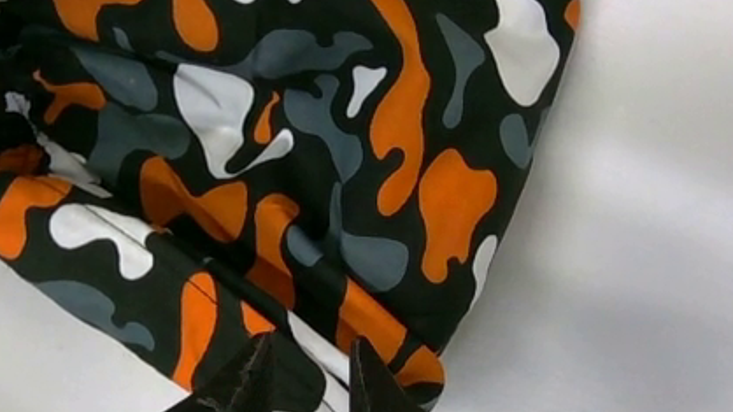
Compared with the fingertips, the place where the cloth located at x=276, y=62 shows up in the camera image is higher.
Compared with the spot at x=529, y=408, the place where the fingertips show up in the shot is higher.
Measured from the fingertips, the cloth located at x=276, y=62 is 10.5 centimetres away.
